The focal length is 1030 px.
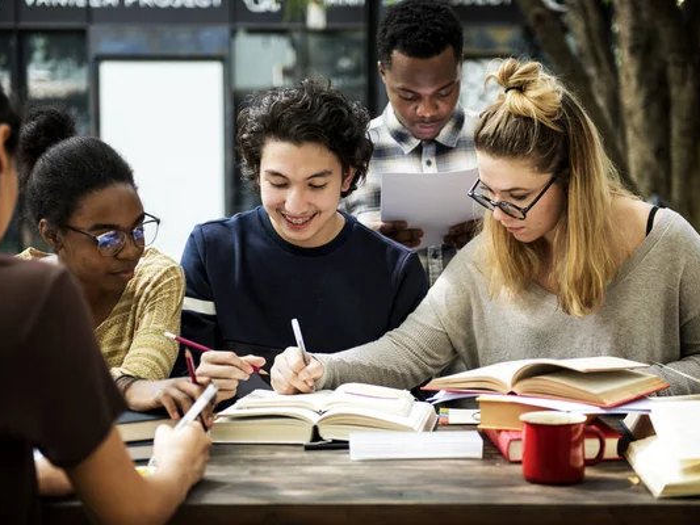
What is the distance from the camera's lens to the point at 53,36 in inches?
409

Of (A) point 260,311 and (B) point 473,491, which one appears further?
(A) point 260,311

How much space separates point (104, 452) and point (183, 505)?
0.98 feet

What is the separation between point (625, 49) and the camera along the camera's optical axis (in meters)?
5.42

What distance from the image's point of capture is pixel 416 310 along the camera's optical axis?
3.03 m

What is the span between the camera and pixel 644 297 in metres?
2.82

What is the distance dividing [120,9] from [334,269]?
7.97 metres

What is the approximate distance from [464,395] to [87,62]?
8.87 m

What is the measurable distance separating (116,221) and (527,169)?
1.11 metres

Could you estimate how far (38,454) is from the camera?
6.61ft

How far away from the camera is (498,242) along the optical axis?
9.66 ft

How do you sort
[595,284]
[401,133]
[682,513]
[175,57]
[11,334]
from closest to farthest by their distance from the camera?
1. [11,334]
2. [682,513]
3. [595,284]
4. [401,133]
5. [175,57]

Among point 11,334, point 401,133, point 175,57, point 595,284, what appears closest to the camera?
point 11,334

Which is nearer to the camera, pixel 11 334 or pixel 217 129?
pixel 11 334

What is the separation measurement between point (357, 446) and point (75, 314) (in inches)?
32.9

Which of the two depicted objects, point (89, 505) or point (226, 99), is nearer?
point (89, 505)

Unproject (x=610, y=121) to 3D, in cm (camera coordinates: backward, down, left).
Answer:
(-546, -75, -138)

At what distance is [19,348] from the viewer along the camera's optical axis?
1455mm

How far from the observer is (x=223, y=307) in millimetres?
3033

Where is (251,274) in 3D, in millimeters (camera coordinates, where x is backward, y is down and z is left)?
(-3064, 37, 294)

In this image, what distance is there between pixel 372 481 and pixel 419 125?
210 cm

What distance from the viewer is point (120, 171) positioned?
2.83m

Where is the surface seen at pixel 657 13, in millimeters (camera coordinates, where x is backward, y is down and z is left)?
(-5075, -1232, -1521)
